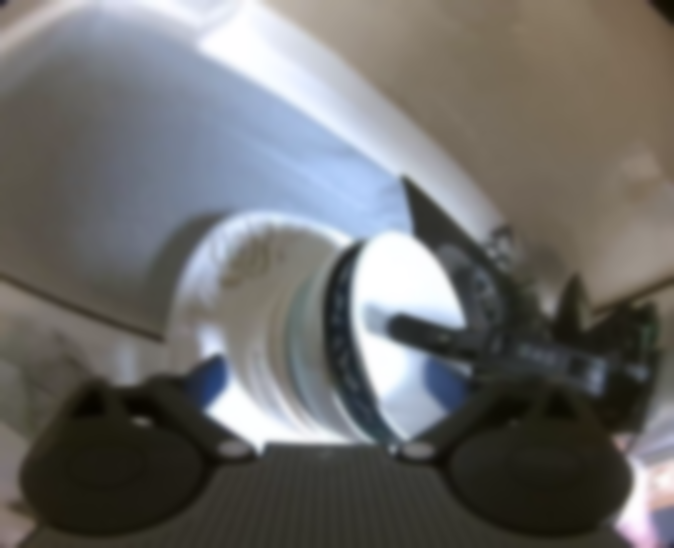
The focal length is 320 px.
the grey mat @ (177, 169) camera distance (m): 0.236
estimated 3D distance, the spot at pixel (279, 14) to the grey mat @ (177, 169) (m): 0.294
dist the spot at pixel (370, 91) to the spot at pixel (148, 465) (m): 0.508
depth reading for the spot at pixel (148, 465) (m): 0.049
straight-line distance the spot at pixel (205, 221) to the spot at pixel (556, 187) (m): 0.653
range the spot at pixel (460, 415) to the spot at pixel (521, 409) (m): 0.024
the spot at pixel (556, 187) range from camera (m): 0.508
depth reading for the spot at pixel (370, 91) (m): 0.420
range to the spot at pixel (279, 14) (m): 0.317
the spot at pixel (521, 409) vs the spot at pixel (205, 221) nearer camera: spot at pixel (521, 409)
